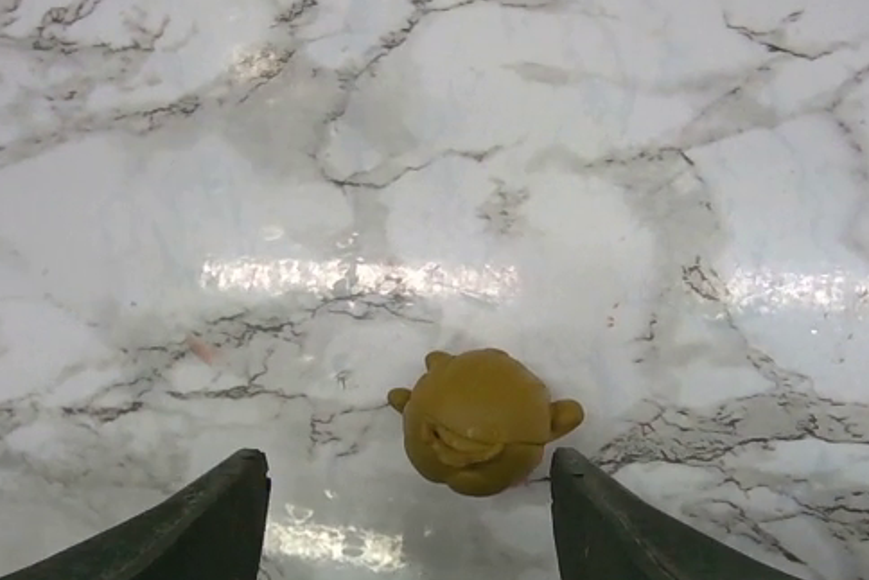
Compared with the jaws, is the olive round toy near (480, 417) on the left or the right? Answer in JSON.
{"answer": "right"}
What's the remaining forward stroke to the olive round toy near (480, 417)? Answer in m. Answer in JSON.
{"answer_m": 0.014}
